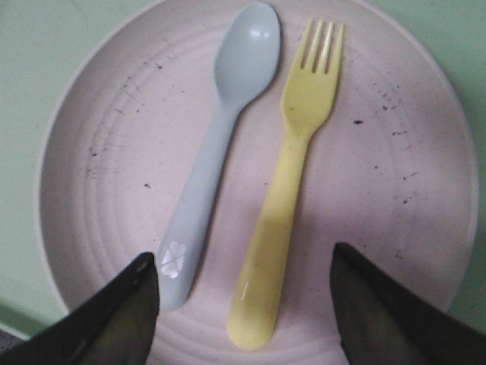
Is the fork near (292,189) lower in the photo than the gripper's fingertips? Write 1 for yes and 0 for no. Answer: 0
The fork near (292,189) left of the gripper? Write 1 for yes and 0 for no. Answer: 0
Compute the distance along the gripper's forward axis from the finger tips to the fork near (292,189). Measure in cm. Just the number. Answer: 6.8
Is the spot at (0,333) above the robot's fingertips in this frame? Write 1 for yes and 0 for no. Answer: 0
